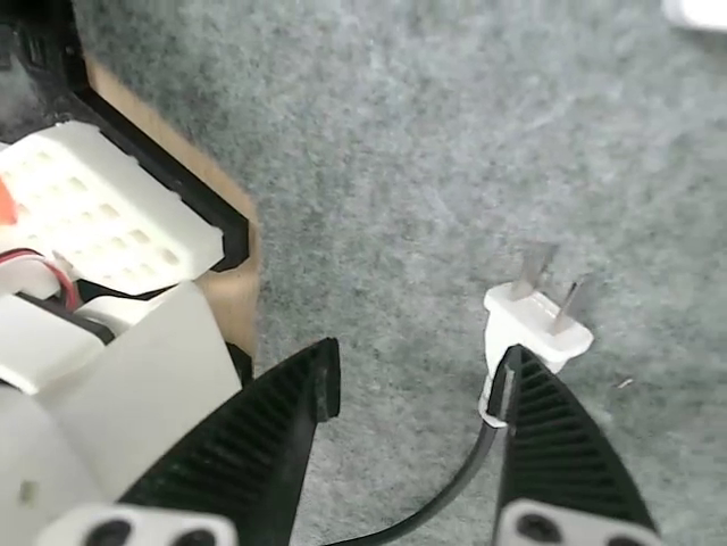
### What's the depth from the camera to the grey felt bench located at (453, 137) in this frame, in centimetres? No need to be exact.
The depth is 12 centimetres.

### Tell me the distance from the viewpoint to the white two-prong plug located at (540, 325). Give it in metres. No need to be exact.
Maybe 0.13 metres.

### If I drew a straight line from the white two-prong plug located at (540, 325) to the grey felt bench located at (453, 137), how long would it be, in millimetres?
Somewhere around 51 millimetres.

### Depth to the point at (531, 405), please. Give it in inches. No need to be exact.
4 inches.

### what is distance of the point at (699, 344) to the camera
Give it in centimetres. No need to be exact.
Estimated at 12 centimetres.

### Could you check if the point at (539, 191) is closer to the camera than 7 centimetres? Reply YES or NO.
NO

